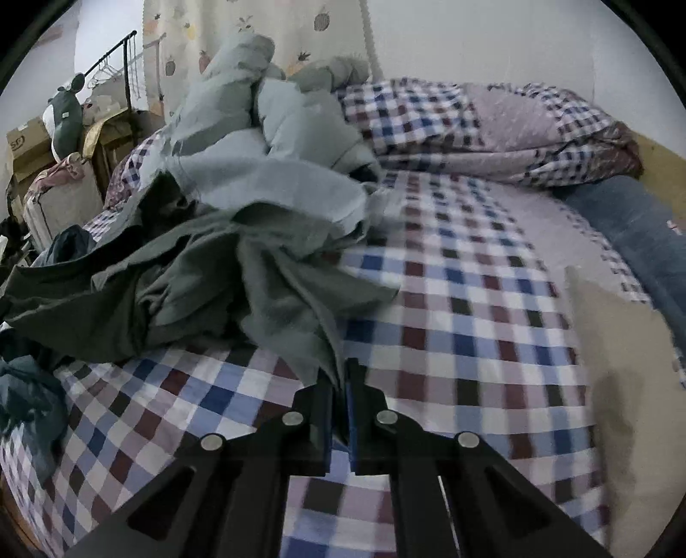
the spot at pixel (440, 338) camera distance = 22.9 cm
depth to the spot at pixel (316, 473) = 6.2 cm
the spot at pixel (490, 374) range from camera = 20.0 cm
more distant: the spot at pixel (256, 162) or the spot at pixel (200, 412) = the spot at pixel (256, 162)
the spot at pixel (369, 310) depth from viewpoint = 25.1 cm
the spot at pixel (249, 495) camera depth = 4.4 cm
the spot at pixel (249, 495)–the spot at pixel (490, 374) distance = 22.1 cm
